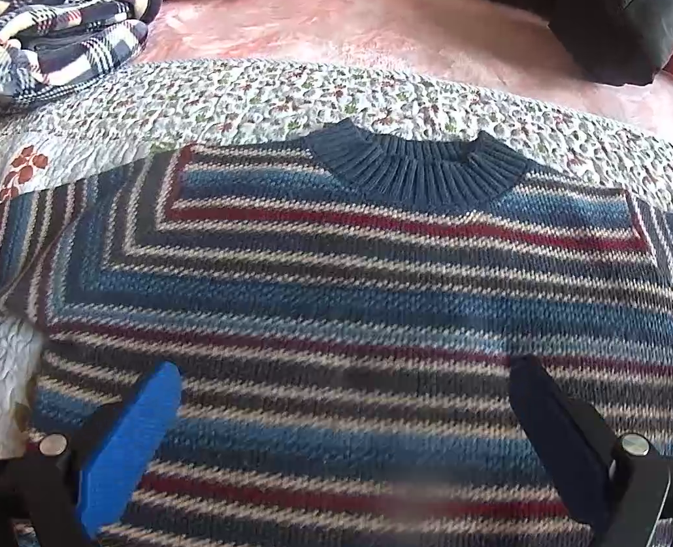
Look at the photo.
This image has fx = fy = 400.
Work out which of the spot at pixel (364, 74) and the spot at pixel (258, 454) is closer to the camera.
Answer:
the spot at pixel (258, 454)
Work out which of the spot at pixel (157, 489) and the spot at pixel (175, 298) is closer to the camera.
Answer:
the spot at pixel (157, 489)
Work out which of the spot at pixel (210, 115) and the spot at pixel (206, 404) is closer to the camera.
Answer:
the spot at pixel (206, 404)
